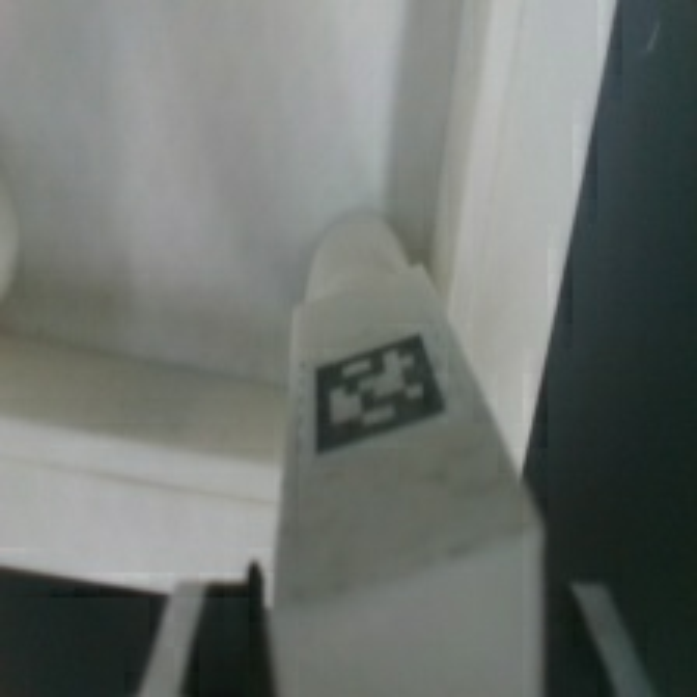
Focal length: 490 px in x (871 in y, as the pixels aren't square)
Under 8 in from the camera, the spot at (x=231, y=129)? Yes
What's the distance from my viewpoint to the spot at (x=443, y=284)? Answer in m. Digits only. 0.128
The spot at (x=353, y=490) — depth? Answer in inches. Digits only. 2.8
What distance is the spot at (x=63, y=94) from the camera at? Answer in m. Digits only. 0.130
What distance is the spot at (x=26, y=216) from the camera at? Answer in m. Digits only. 0.137
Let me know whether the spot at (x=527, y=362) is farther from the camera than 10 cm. Yes
